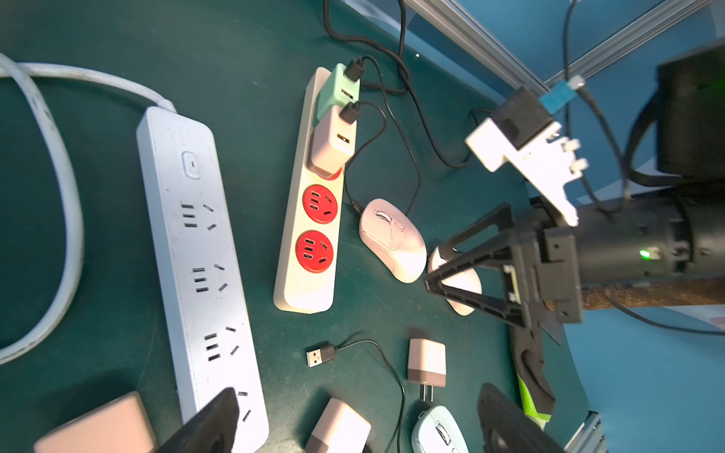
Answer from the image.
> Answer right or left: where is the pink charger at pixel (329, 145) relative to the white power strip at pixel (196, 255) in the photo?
right
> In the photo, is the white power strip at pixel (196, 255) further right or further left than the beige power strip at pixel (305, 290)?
left
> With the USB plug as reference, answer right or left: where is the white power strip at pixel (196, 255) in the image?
left
